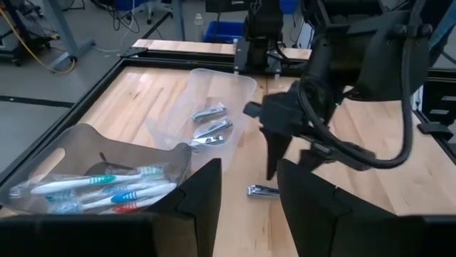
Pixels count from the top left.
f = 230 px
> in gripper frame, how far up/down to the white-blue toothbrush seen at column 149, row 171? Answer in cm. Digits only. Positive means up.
-12.2
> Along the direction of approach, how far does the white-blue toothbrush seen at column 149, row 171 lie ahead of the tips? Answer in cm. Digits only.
21.0
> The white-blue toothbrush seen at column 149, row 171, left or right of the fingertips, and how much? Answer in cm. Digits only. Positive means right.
-13.2
